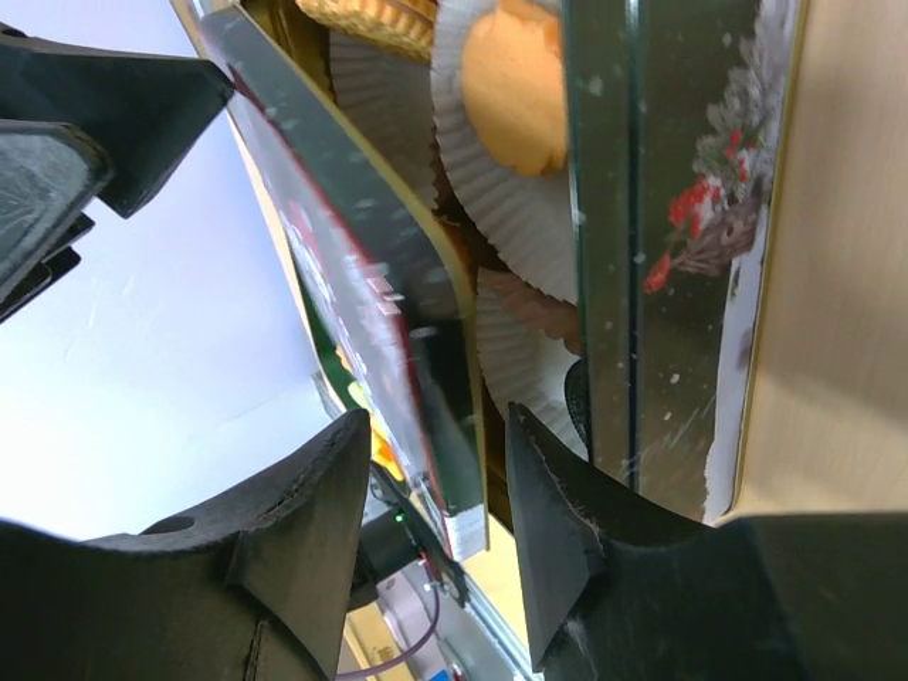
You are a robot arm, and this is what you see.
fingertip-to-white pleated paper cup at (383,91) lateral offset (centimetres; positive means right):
-2.2
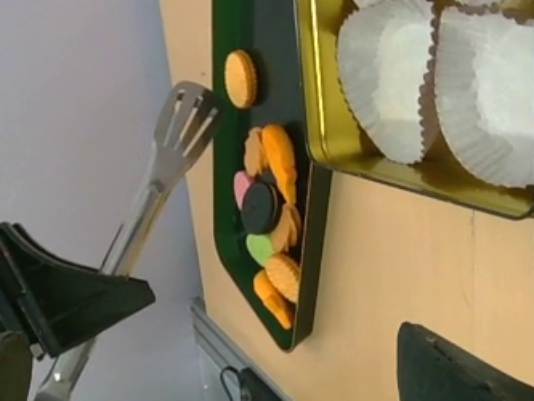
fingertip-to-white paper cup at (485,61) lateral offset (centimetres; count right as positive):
12.2
